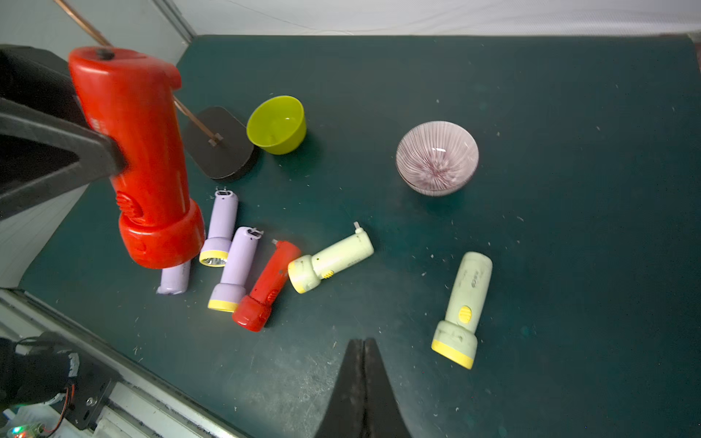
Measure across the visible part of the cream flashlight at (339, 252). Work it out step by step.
True span ≈ 12.1 cm
Edge pixels: (291, 283), (367, 235)
Span in the image = √((367 - 291)² + (283 - 235)²) = 90 px
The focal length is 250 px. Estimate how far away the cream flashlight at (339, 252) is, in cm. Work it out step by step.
Distance from the camera = focal length · true span / span in the image = 250 · 12.1 / 90 = 33.6 cm
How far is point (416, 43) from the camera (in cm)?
53.7
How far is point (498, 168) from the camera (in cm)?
38.3
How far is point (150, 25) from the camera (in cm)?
65.0
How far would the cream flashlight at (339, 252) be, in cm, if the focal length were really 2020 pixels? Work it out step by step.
Distance from the camera = focal length · true span / span in the image = 2020 · 12.1 / 90 = 271.6 cm
